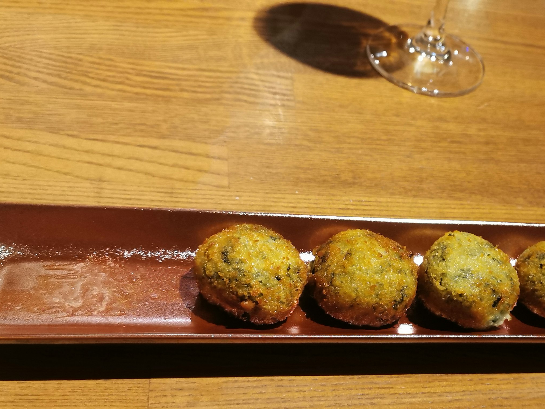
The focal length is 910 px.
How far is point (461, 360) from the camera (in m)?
0.374
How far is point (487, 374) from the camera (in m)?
0.371
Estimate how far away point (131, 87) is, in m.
0.446
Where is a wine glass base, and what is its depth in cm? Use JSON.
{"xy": [423, 64], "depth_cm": 51.6}
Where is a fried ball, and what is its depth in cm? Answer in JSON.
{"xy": [251, 273], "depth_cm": 33.6}
